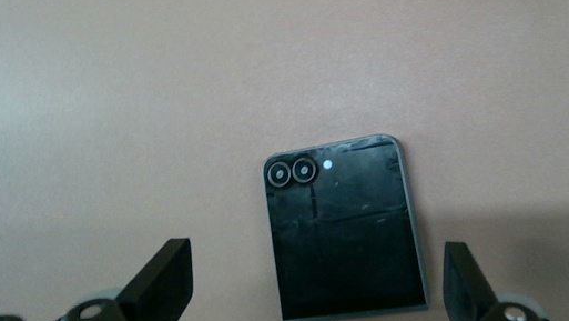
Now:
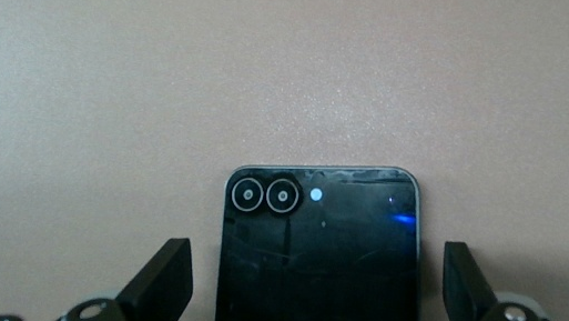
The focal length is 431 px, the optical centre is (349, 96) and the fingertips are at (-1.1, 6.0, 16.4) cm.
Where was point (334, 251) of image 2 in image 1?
[347, 201]
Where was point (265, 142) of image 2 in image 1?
[284, 135]
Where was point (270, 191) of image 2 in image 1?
[294, 169]
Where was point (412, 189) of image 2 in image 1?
[393, 147]
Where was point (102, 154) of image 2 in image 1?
[166, 168]
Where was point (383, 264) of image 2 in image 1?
[384, 205]
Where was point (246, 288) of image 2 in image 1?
[292, 238]
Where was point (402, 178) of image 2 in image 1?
[385, 141]
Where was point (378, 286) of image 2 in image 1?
[384, 221]
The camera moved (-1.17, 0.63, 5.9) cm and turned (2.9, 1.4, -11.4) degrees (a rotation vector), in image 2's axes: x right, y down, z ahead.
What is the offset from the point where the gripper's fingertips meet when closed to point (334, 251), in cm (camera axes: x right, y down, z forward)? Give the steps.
Match in image 1: (347, 201)
Lens distortion: small
Corrected for the turn = (347, 201) rotated by (-2.9, -1.4, 11.4) degrees = (313, 221)
Disparity in y = 221 - 251 = -30 px
Pixels from centre = 221 - 96 = 125 px
Depth = (focal length · move down - pixels from centre · move ahead) / disparity = (431 · 0.63 - 125 · 5.9) / (-30) = (271.53 - 737.5) / (-30) = -465.97 / (-30) = 15.5 cm
Right of the camera = (x - centre x) · depth / focal length = (334 - 349) · 15.5 / 431 = -0.5 cm
Down from the camera = (y - centre y) · depth / focal length = (251 - 96) · 15.5 / 431 = 5.6 cm
Offset = (right, down, depth) - fingertips = (-0.5, 5.6, 15.5) - (-1.1, 6.0, 16.4) = (0.6, -0.4, -0.9) cm
Would closing now pinch that exact spot? yes
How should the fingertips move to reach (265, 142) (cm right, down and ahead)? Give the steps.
Match in image 1: (284, 135)
Lens distortion: small
Corrected for the turn = (284, 135) rotated by (-2.9, -1.4, 11.4) degrees = (264, 142)
Disparity in x = 264 - 265 = -1 px, too small to triangulate
Estimated depth ≈ 18.1 cm
Right of the camera = (x - centre x) · depth / focal length = (265 - 349) · 18.1 / 431 = -3.5 cm
Down from the camera = (y - centre y) · depth / focal length = (142 - 96) · 18.1 / 431 = 1.9 cm
Offset = (right, down, depth) - fingertips = (-3.5, 1.9, 18.1) - (-1.1, 6.0, 16.4) = (-2.4, -4.1, 1.7) cm
Would closing now pinch that exact spot? no
